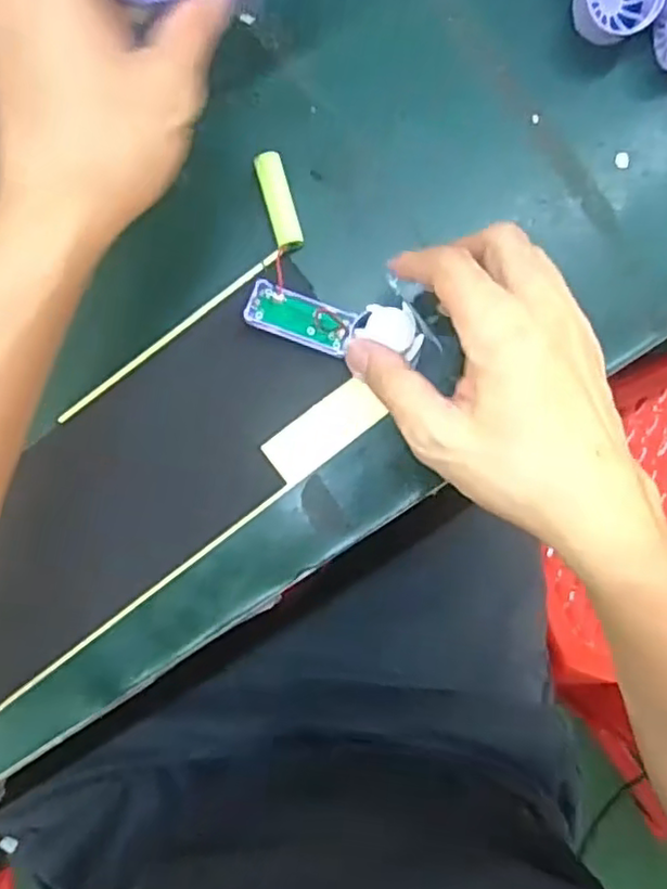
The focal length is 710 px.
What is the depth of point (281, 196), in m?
0.378
